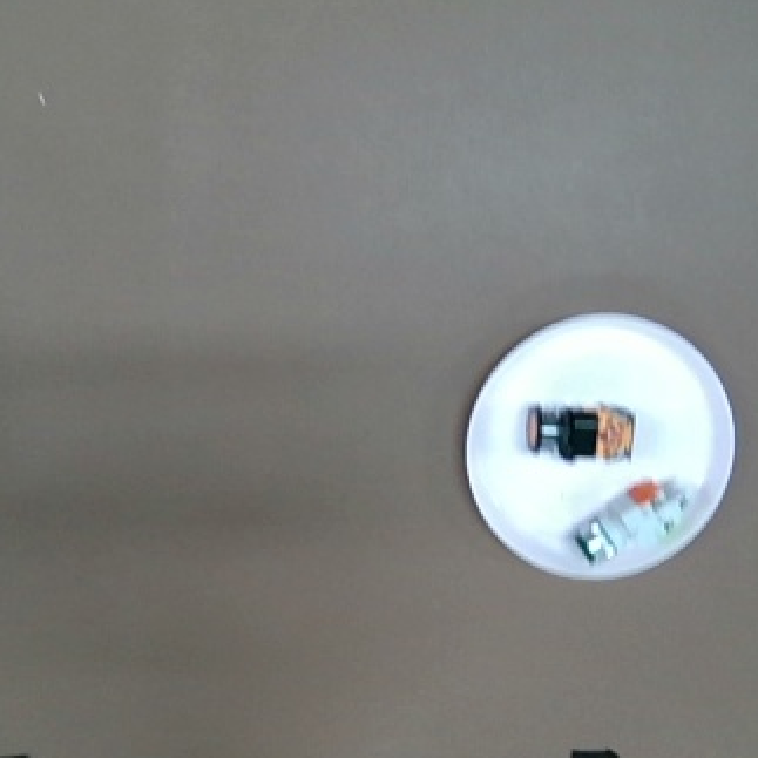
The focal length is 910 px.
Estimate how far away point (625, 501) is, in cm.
63.2
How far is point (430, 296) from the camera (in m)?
0.623
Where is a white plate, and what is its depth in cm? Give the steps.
Position in the image: (620, 360)
Endpoints: (468, 447), (733, 447)
Span in pixels = 733 - 468 = 265 px
Physical span ~ 18.3 cm
Distance = focal length * physical span / span in pixels = 910 * 18.3 / 265 = 62.8 cm
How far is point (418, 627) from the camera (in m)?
0.673
